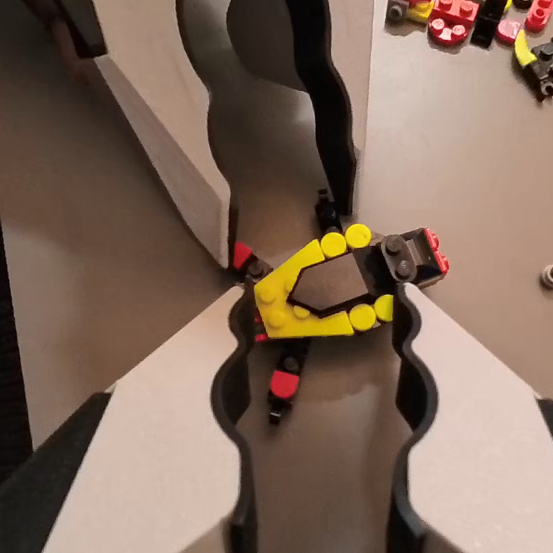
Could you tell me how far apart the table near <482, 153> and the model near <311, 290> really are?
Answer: 88 millimetres
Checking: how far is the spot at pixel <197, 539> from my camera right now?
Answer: 66 millimetres
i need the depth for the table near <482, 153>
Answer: 187 millimetres
